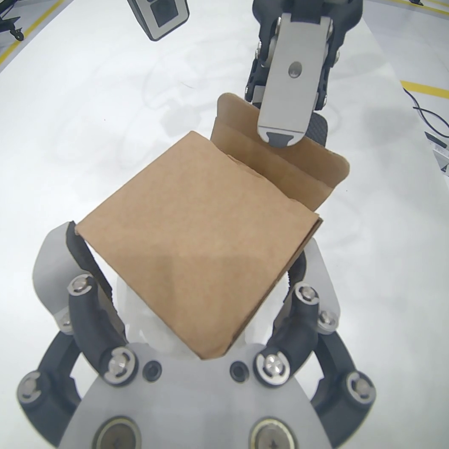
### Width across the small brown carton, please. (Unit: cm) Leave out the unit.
9.9

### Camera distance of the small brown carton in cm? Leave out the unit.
8.8

